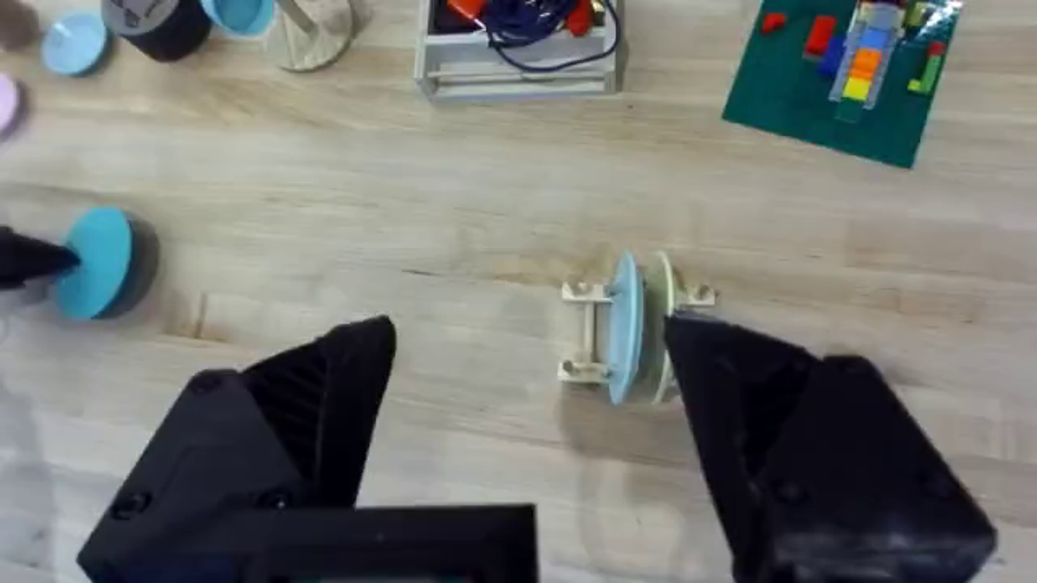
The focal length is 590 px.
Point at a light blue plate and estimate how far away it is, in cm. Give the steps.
Pixel: (99, 242)
Opposite edges: (85, 317), (107, 208)
Size in pixels = √((107 − 85)² + (317 − 208)²) = 111 px
Physical size ≈ 11.1 cm
Distance = focal length × physical size / size in pixels = 590 × 11.1 / 111 = 59.0 cm
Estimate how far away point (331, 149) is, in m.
0.59
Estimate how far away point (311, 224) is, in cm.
57.8
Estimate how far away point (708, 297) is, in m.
0.49
